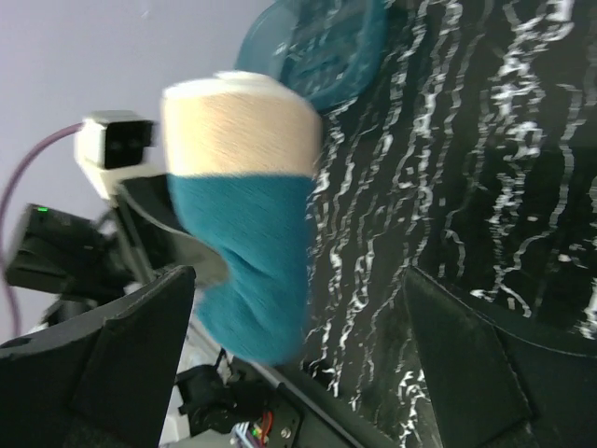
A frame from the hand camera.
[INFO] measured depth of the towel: 0.203 m
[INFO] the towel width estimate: 0.082 m
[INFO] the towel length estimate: 0.175 m
